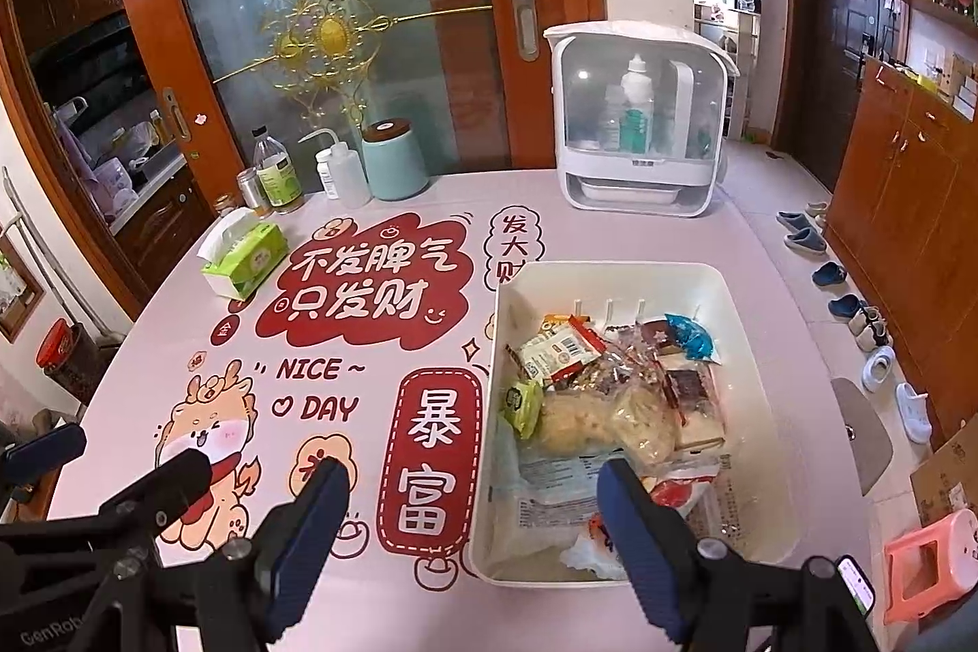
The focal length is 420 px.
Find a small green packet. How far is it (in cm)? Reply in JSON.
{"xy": [523, 405], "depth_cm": 35.2}
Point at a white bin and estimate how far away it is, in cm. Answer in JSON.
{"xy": [700, 290], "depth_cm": 41.6}
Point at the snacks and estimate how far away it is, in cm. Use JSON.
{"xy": [607, 403], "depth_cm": 36.6}
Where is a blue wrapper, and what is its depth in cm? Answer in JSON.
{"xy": [690, 335], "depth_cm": 39.7}
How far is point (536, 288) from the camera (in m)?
0.453
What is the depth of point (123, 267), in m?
1.102
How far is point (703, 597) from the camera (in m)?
0.066
